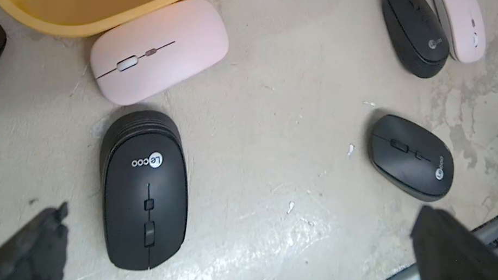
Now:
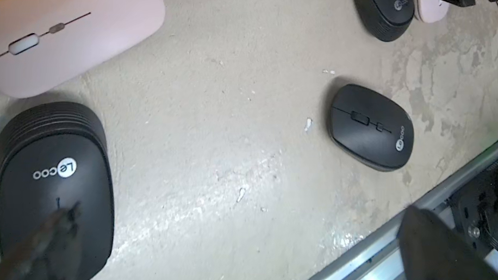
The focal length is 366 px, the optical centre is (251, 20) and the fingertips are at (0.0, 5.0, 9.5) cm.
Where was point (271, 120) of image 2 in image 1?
[317, 142]
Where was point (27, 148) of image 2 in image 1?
[127, 142]
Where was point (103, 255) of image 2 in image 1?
[178, 238]
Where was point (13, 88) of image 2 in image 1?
[117, 97]
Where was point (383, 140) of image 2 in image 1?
[422, 168]
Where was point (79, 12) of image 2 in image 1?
[167, 41]
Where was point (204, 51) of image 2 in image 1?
[259, 79]
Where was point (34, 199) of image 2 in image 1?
[131, 183]
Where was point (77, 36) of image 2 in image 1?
[164, 59]
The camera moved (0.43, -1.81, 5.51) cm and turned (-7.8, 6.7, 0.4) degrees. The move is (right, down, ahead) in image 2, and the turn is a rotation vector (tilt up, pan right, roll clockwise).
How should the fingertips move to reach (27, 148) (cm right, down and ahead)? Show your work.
Match in image 1: (127, 142)
Lens distortion: small
Without the rotation = (127, 142) rotated by (7.8, -6.7, -0.4) degrees = (83, 94)
Parallax in x = 83 - 27 = 56 px
Pixels from centre = 83 - 251 = -168 px
Depth = (focal length * move right - pixels from centre * move ahead) / parallax = (366 * 0.43 - (-168) * 5.51) / 56 = (157.38 - (-925.68)) / 56 = 1083.06 / 56 = 19.3 cm
Right of the camera ≈ -11.8 cm
Down from the camera ≈ 6.3 cm
From the fingertips = (right, down, depth) - fingertips = (-11.8, 6.3, 19.3) - (0.0, 5.0, 9.5) = (-11.8, 1.3, 9.8) cm
Between the fingers? no
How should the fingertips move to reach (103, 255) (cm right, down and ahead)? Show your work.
Match in image 1: (178, 238)
Lens distortion: small
Without the rotation = (178, 238) rotated by (7.8, -6.7, -0.4) degrees = (140, 181)
Parallax in y = 181 - 255 = -74 px
Pixels from centre = 181 - 20 = 161 px
Depth = (focal length * move down - pixels from centre * move ahead) / parallax = (366 * (-1.81) - 161 * 5.51) / (-74) = (-662.46 - 887.11) / (-74) = -1549.57 / (-74) = 20.9 cm
Right of the camera ≈ -8.4 cm
Down from the camera ≈ 12.6 cm
From the fingertips = (right, down, depth) - fingertips = (-8.4, 12.6, 20.9) - (0.0, 5.0, 9.5) = (-8.4, 7.6, 11.4) cm
Between the fingers? no
